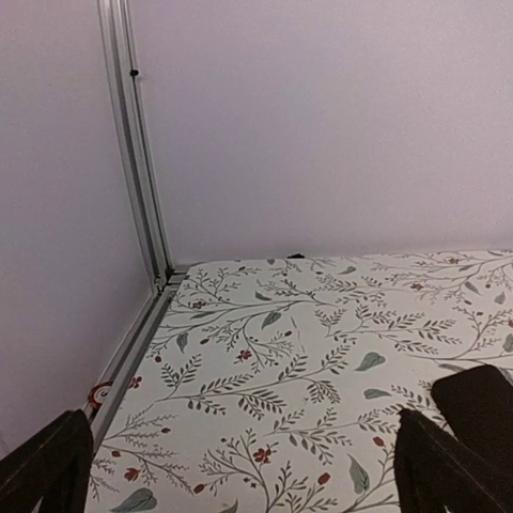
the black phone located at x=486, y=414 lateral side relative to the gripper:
right
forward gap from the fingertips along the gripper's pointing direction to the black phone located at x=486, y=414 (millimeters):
81
